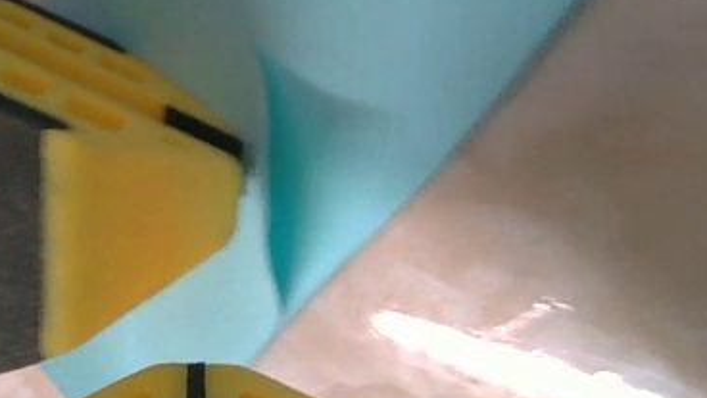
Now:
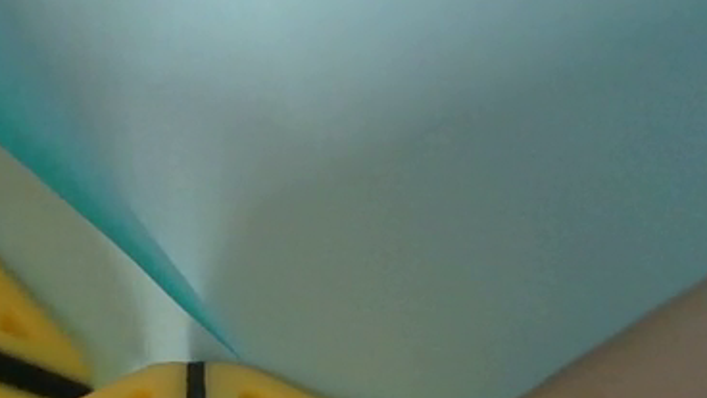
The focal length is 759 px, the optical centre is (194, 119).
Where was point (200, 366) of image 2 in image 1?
on the gripper
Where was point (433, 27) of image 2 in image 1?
out of view
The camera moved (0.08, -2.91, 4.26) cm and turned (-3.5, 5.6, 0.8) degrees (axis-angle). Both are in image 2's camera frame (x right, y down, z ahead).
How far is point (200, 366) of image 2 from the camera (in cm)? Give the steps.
Match in image 1: it moves with the camera, so can't triangulate
Estimated depth ≈ 8.8 cm
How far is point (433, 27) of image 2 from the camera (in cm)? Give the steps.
Match in image 1: out of view, so can't triangulate
Estimated depth ≈ 6.5 cm
